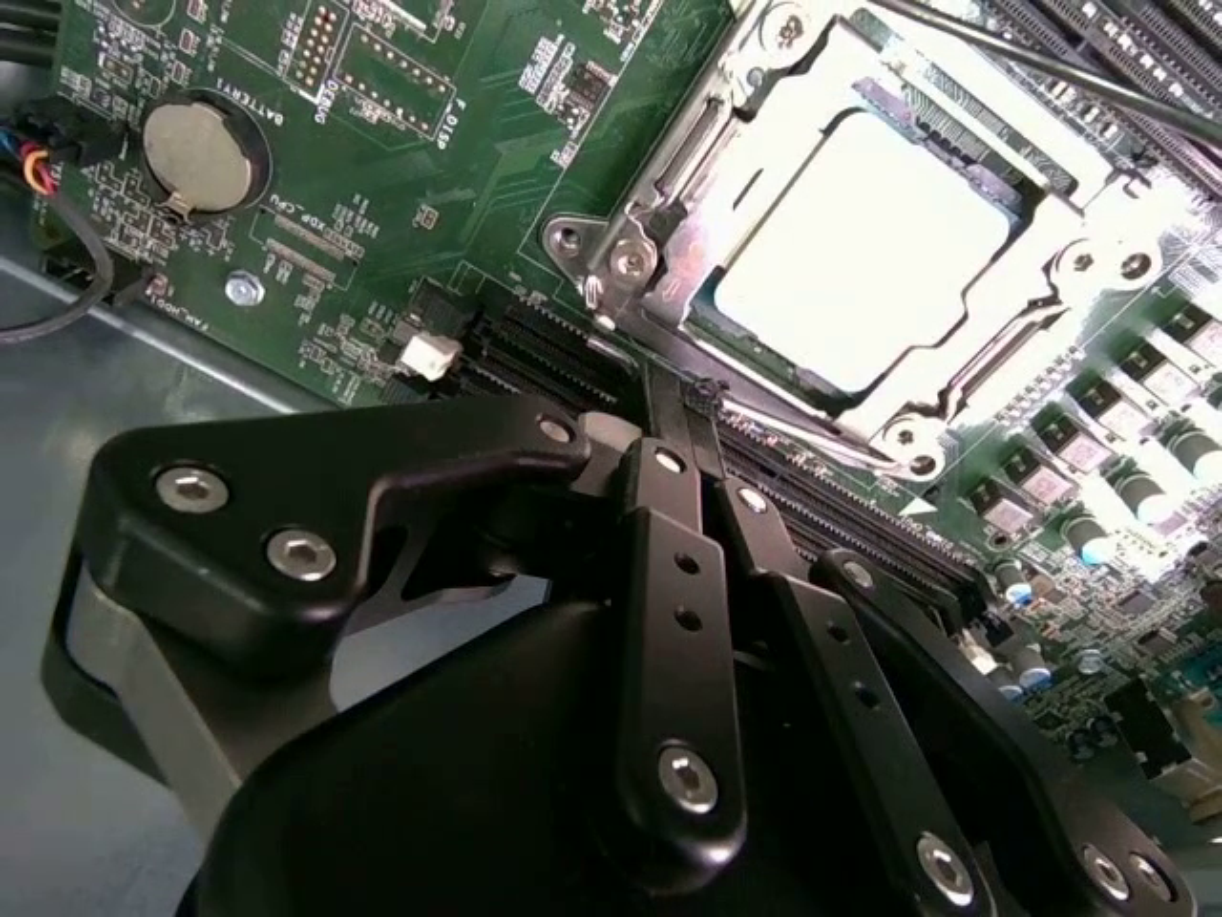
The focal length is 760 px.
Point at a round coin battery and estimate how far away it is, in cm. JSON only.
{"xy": [197, 157], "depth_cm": 13.9}
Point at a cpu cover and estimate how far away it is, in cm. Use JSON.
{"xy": [711, 182], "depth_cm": 13.4}
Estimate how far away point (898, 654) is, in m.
0.105
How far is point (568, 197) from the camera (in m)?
0.144
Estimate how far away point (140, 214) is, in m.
0.152
